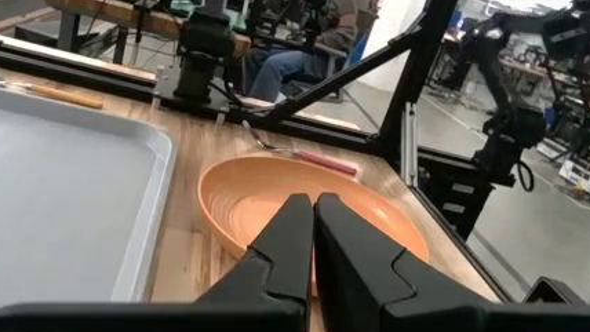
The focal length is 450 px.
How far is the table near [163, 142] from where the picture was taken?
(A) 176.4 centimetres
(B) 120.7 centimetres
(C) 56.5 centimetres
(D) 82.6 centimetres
C

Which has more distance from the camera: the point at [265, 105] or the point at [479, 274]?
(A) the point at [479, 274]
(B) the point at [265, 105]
B

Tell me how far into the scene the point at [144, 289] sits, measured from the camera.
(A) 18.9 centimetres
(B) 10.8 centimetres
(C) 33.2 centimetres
C

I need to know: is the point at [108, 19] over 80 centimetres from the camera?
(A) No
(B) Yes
B

